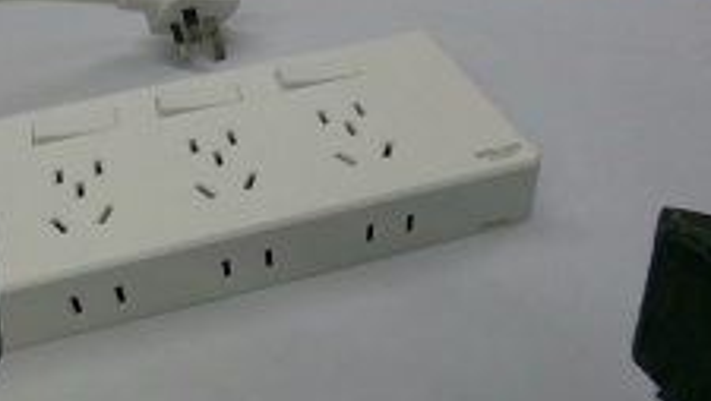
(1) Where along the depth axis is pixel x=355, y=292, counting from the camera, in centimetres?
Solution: Around 20.5 cm.
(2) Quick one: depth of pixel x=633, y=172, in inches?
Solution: It's 9.7 in away.
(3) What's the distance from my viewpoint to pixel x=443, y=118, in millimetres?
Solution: 227 mm from the camera.
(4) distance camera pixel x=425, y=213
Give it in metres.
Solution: 0.209 m or so.
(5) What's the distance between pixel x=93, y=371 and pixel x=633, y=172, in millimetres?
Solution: About 185 mm, straight-line.
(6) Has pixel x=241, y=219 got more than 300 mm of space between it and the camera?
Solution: No
